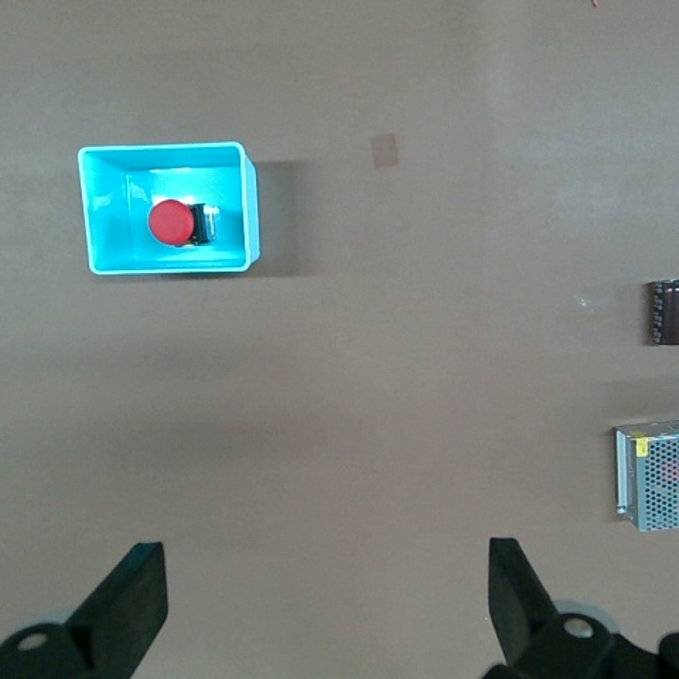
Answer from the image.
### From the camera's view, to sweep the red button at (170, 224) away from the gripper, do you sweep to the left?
yes

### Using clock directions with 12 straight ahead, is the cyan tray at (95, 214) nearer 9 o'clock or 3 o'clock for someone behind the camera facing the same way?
9 o'clock

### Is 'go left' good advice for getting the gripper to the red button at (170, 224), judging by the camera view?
yes

